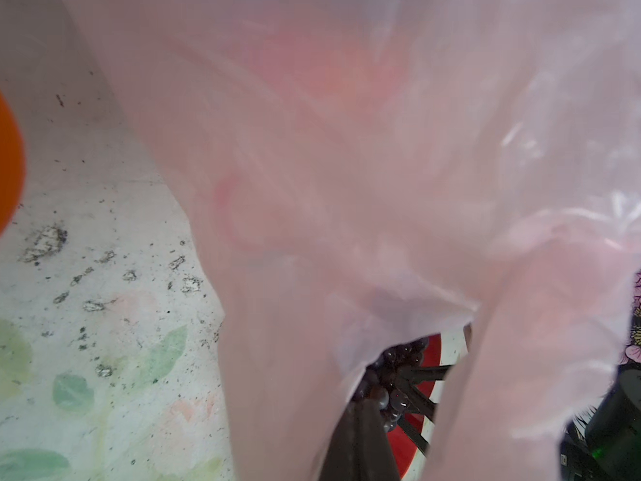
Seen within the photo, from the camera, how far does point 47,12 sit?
158mm

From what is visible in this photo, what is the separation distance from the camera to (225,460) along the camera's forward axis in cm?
23.7

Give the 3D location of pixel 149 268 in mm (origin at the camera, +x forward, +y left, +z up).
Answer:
(195, 93, -14)

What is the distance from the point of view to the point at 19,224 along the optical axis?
15.7 centimetres

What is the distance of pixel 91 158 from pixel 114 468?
0.153 meters

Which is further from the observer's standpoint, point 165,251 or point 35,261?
point 165,251

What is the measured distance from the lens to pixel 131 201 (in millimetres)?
186

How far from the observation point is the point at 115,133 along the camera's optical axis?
17.9cm

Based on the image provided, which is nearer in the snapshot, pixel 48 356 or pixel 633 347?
pixel 48 356

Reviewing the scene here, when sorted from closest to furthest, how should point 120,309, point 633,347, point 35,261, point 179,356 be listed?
1. point 35,261
2. point 120,309
3. point 179,356
4. point 633,347

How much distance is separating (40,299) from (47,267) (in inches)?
0.54

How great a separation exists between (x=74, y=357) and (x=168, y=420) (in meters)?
0.065

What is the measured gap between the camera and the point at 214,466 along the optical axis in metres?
0.232

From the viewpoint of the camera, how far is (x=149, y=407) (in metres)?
0.200

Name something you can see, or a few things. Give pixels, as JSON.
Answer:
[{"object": "plastic bag", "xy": [385, 158]}]

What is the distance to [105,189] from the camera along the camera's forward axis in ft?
0.583

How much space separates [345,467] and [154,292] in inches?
6.36

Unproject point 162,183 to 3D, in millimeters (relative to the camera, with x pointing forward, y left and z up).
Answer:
(195, 87, 30)
